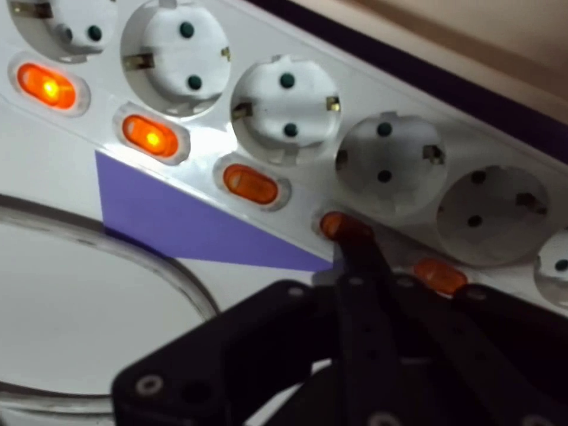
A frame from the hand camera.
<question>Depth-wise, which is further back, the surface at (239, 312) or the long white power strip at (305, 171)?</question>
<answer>The long white power strip at (305, 171) is further.</answer>
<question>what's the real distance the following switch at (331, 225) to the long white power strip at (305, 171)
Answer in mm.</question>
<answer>23 mm</answer>
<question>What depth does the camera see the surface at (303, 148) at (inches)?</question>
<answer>Maybe 6.7 in.</answer>
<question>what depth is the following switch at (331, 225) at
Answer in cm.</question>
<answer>It's 16.7 cm away.</answer>
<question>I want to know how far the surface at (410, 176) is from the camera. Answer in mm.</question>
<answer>It's roughly 172 mm from the lens.</answer>
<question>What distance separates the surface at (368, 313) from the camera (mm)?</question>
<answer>Maybe 104 mm.</answer>
